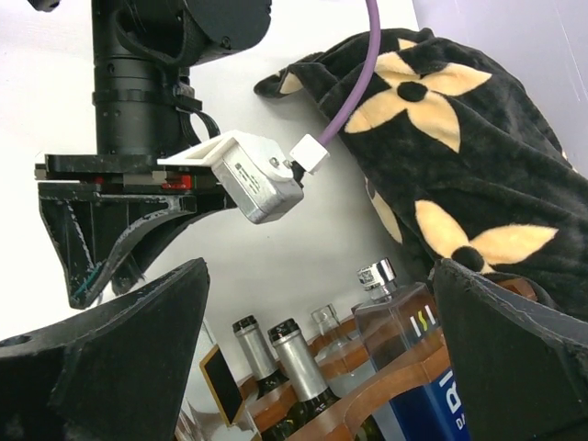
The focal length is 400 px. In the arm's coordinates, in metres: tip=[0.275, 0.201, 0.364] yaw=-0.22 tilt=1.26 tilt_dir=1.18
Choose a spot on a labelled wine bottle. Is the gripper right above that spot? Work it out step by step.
Labelled wine bottle: pixel (316, 397)
Spot straight below the gripper: (171, 324)
Gap right in the picture ≈ 0.101 m
Gap up in the picture ≈ -0.067 m
Picture right, in the arm's axes = (cos(yaw), sin(yaw)) = (cos(-0.22), sin(-0.22)) = (0.976, -0.218)
Picture up, in the arm's axes = (-sin(yaw), cos(yaw)) = (0.218, 0.976)
Move = gap right × picture right + gap up × picture up = 0.101 × (0.976, -0.218) + (-0.067) × (0.218, 0.976) = (0.084, -0.087) m
New position = tip + move = (0.275, 0.201) + (0.084, -0.087) = (0.359, 0.114) m
Distance to move = √(0.084² + (-0.087)²) = 0.121 m
Lined up (within 0.02 m)? 0.121 ≥ 0.02, so no
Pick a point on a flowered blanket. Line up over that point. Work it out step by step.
Flowered blanket: pixel (484, 201)
Spot straight below the gripper: (171, 324)
Gap right in the picture ≈ 0.252 m
Gap up in the picture ≈ 0.116 m
Picture right, in the arm's axes = (cos(yaw), sin(yaw)) = (cos(-0.22), sin(-0.22)) = (0.976, -0.218)
Picture up, in the arm's axes = (-sin(yaw), cos(yaw)) = (0.218, 0.976)
Move = gap right × picture right + gap up × picture up = 0.252 × (0.976, -0.218) + 0.116 × (0.218, 0.976) = (0.271, 0.058) m
New position = tip + move = (0.275, 0.201) + (0.271, 0.058) = (0.546, 0.259) m
Distance to move = √(0.271² + 0.058²) = 0.277 m
Lined up to begin with (within 0.02 m)? 0.277 ≥ 0.02, so no
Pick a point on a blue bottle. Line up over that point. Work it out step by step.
Blue bottle: pixel (400, 308)
Spot straight below the gripper: (171, 324)
Gap right in the picture ≈ 0.163 m
Gap up in the picture ≈ 0.008 m
Picture right, in the arm's axes = (cos(yaw), sin(yaw)) = (cos(-0.22), sin(-0.22)) = (0.976, -0.218)
Picture up, in the arm's axes = (-sin(yaw), cos(yaw)) = (0.218, 0.976)
Move = gap right × picture right + gap up × picture up = 0.163 × (0.976, -0.218) + 0.008 × (0.218, 0.976) = (0.161, -0.028) m
New position = tip + move = (0.275, 0.201) + (0.161, -0.028) = (0.436, 0.173) m
Distance to move = √(0.161² + (-0.028)²) = 0.163 m
Lined up to begin with (within 0.02 m)? 0.163 ≥ 0.02, so no
